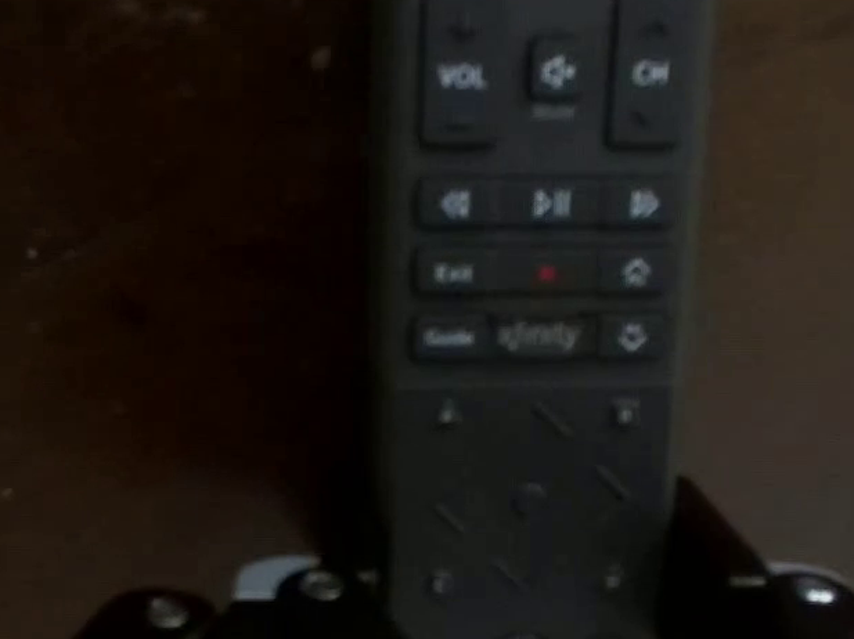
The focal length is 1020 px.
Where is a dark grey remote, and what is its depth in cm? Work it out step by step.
Pixel: (546, 11)
Edge pixels: (375, 319), (680, 339)
Apparent span = √((680 - 375)² + (339 - 319)²) = 306 px
Real span ≈ 4.2 cm
Depth = focal length · real span / apparent span = 1020 · 4.2 / 306 = 14.0 cm
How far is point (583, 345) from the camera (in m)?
0.140
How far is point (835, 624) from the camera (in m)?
0.117
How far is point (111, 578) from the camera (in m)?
0.170
